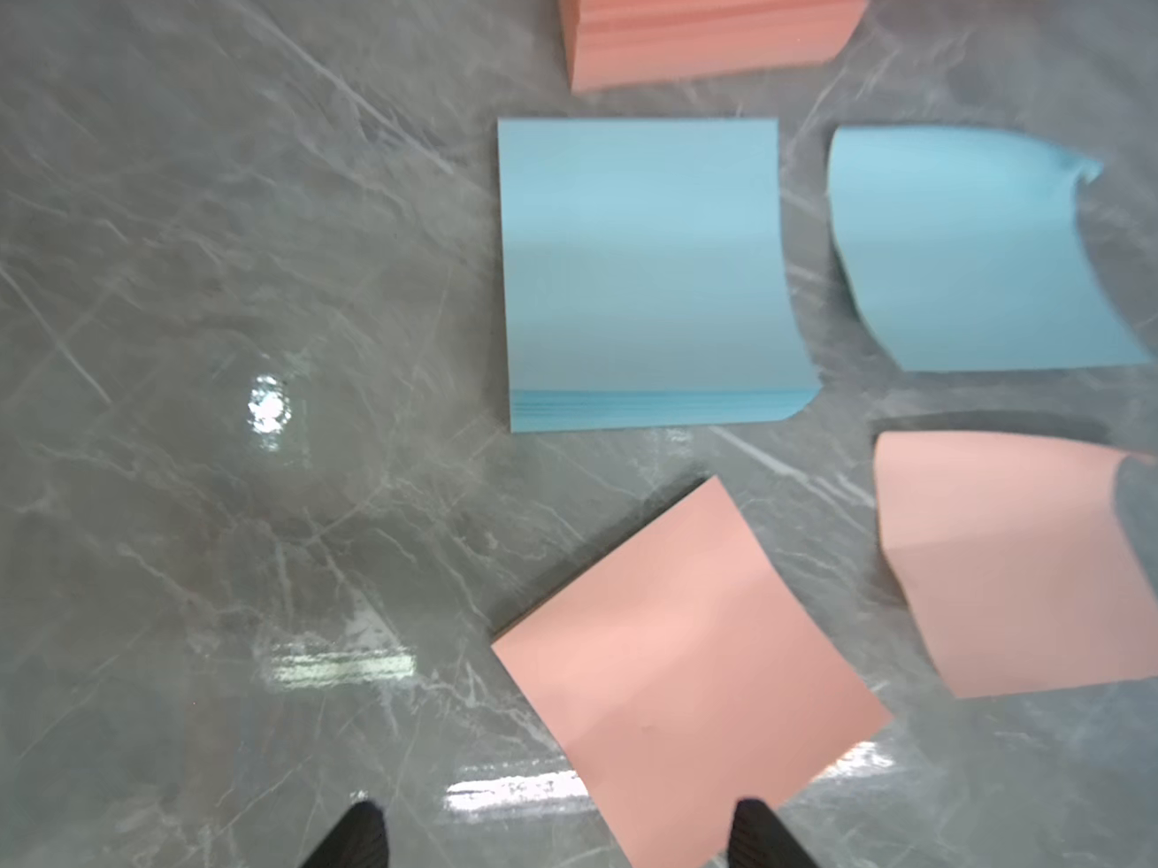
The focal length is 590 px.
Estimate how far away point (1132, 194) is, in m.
0.179
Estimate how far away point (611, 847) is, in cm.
17.5
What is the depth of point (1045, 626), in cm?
16.9
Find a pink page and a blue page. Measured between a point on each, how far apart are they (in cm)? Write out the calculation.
Pink page: at (695, 692), depth ≈ 16.6 cm
Blue page: at (972, 279), depth ≈ 17.0 cm
Offset in the image plane ≈ 13.6 cm
Depth offset = 17.0 - 16.6 = 0.4 cm
Straight-line distance = √(offset in the image plane² + depth offset²) = √(13.6² + 0.4²) = 13.6 cm
